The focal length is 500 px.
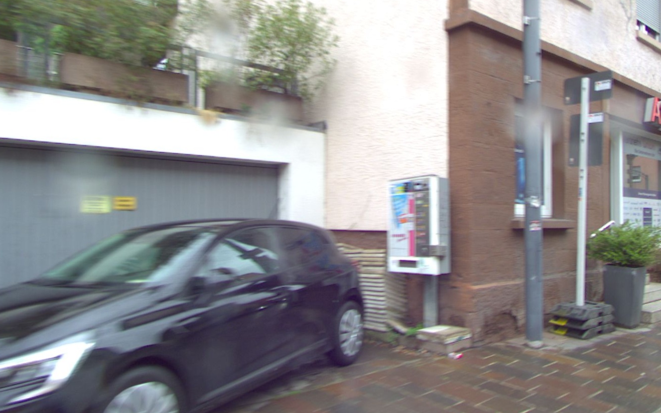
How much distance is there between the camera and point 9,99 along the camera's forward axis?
5.00m

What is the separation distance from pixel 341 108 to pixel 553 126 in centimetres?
297

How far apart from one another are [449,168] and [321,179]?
2313 mm

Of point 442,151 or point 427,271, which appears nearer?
point 427,271

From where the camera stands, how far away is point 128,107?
5688 millimetres

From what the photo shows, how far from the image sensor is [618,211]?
24.9ft

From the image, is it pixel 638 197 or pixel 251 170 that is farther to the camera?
pixel 638 197

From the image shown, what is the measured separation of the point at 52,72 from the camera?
558 cm

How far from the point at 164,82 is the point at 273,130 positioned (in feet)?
5.05

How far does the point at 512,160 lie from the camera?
592cm

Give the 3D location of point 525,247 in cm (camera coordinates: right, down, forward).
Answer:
(225, 45, 573)

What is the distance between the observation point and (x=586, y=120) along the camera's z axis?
603 centimetres

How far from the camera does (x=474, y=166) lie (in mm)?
5448

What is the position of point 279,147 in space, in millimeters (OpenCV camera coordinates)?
(-716, -798, 6982)

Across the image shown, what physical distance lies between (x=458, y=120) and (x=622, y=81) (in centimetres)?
389

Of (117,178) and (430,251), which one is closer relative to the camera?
(430,251)

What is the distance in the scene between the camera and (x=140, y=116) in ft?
19.0

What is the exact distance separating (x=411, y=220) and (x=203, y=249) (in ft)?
9.15

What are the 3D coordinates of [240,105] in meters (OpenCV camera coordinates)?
(-1.21, -1.31, 6.70)

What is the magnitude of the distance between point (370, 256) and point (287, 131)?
2.16 meters

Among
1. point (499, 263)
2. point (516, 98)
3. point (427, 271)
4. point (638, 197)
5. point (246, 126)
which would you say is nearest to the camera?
point (427, 271)

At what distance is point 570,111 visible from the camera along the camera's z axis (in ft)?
22.3

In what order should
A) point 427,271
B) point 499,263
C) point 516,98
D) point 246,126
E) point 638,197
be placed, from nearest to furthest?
point 427,271, point 499,263, point 516,98, point 246,126, point 638,197
